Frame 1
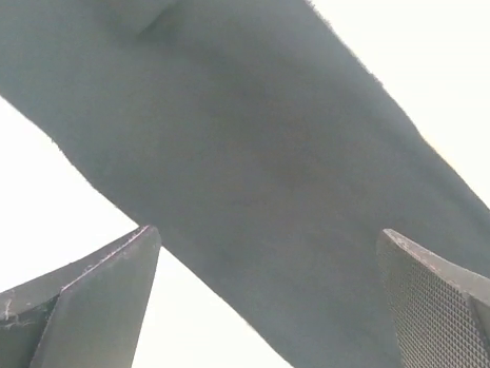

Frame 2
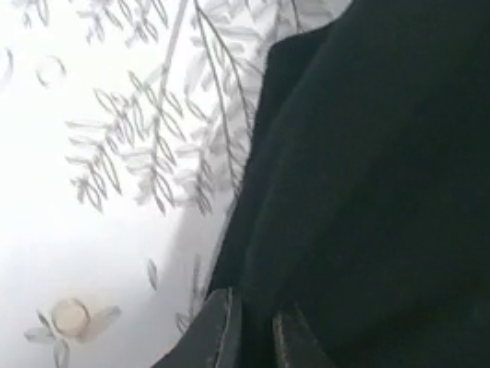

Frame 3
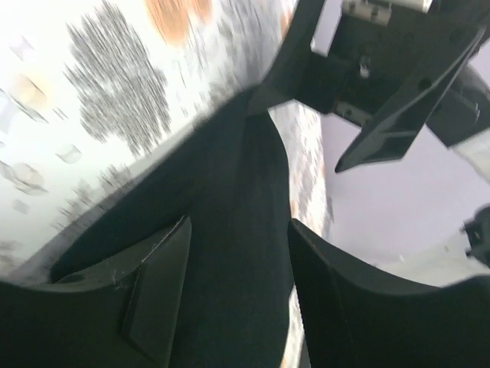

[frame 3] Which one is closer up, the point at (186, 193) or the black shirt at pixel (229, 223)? the point at (186, 193)
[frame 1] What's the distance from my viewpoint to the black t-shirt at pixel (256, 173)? around 12.3 inches
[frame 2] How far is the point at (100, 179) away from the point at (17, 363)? around 1.8 inches
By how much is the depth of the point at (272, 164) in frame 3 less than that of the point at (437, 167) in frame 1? 3.6 inches
